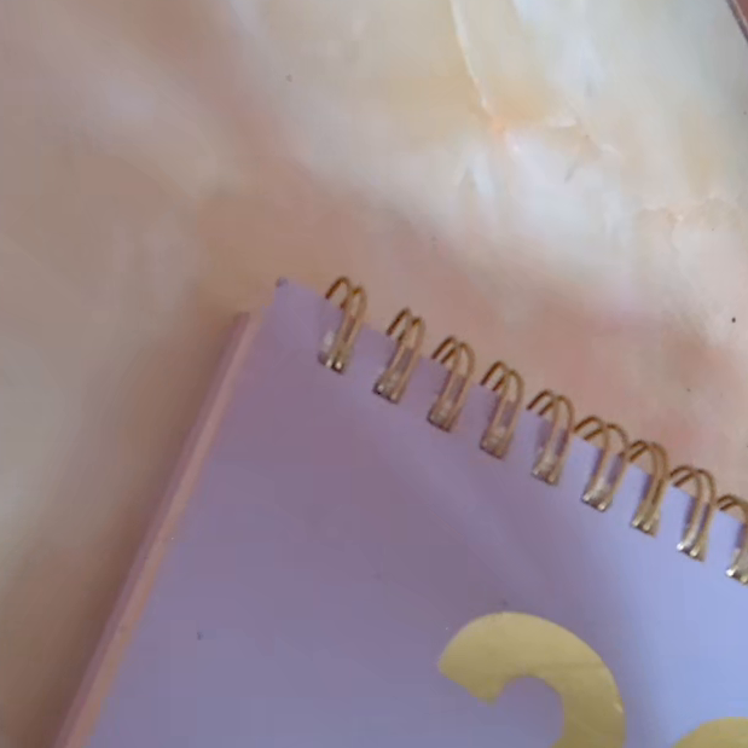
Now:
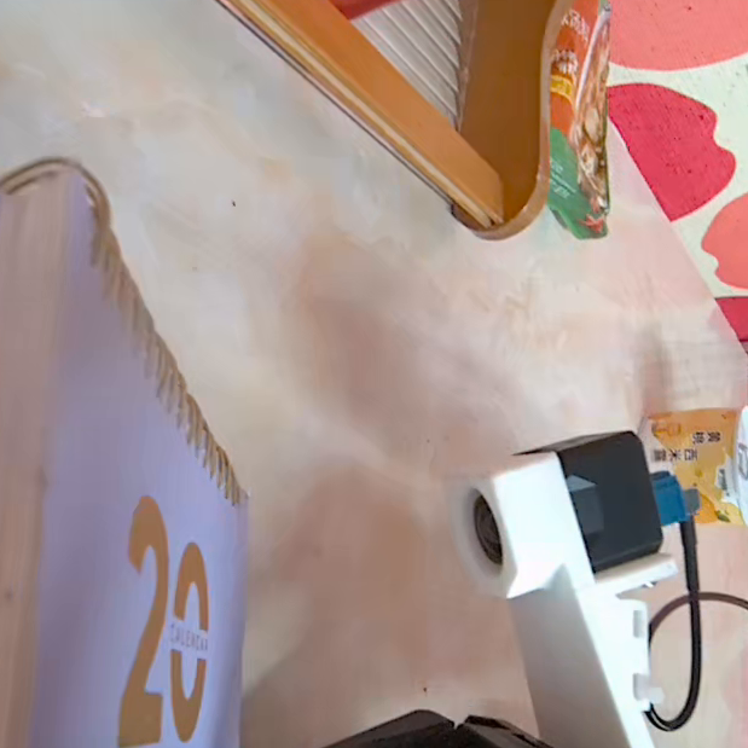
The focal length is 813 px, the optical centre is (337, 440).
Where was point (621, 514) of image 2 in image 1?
moved
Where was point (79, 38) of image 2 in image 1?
[658, 119]
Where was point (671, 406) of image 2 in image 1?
out of view
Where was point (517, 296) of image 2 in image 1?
out of view
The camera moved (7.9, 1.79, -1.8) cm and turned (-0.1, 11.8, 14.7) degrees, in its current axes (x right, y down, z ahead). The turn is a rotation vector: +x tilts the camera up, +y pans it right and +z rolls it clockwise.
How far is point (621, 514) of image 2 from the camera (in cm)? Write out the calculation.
Match in image 1: it moved, so can't triangulate
Estimated depth: about 20.2 cm
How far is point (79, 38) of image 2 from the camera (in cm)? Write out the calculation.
Match in image 1: (658, 119)
Lens distortion: small, but non-square pixels can throw off triangulation
Estimated depth: about 20.5 cm
